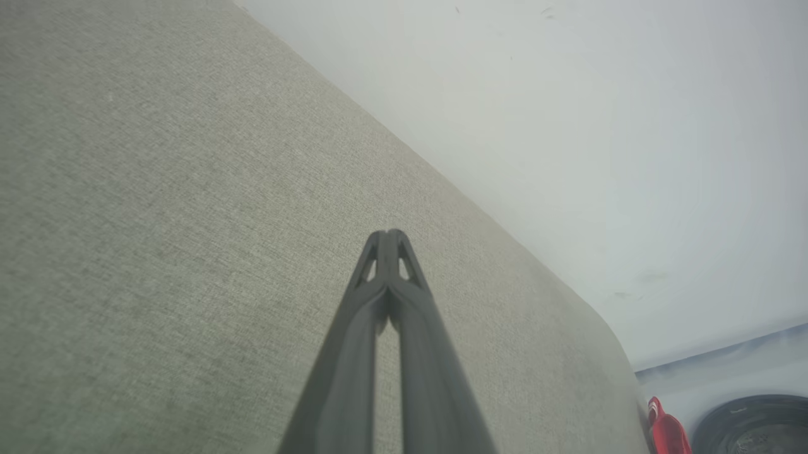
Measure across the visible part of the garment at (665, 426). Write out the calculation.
True size ≈ 4.8 cm
Edges: (649, 432), (680, 422)
Size in the image = sqrt((680 - 649)^2 + (432 - 422)^2) = 33 px
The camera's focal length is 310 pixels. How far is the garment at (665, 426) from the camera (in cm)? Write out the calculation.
Distance from the camera = focal length * true size / size in the image = 310 * 4.8 / 33 = 45.1 cm
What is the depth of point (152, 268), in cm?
15.2
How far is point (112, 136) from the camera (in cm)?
17.3
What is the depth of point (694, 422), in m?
0.909
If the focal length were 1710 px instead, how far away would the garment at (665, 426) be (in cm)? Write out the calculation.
Distance from the camera = focal length * true size / size in the image = 1710 * 4.8 / 33 = 248.7 cm
